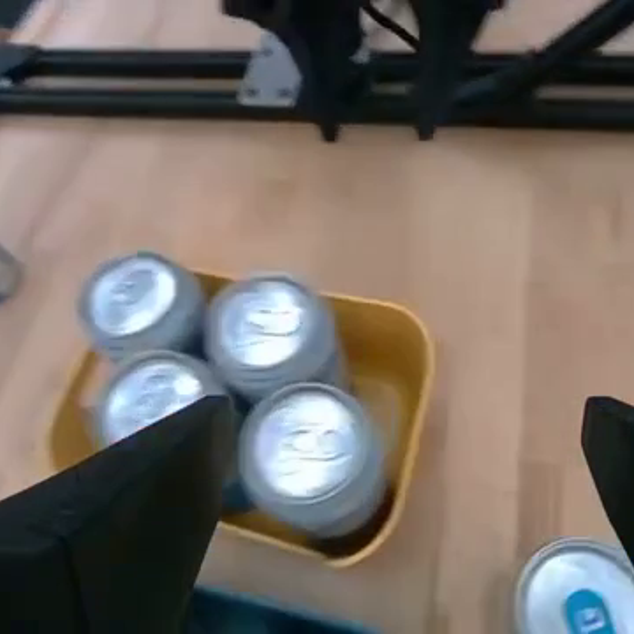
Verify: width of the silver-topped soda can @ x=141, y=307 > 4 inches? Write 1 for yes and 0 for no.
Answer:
0
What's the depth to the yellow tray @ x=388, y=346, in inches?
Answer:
14 inches.
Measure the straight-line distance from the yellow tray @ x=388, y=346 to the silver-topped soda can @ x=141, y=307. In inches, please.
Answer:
6 inches.
